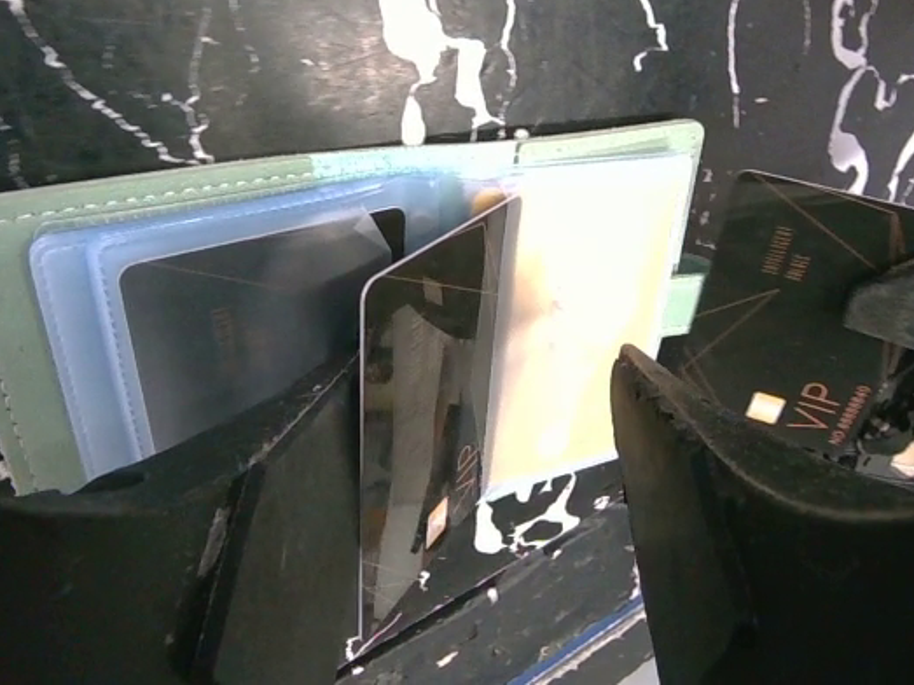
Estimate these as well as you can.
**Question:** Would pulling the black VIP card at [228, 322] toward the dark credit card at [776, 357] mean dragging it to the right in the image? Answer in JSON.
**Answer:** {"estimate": "yes"}

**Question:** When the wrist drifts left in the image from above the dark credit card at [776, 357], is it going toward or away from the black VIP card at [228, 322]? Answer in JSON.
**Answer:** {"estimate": "toward"}

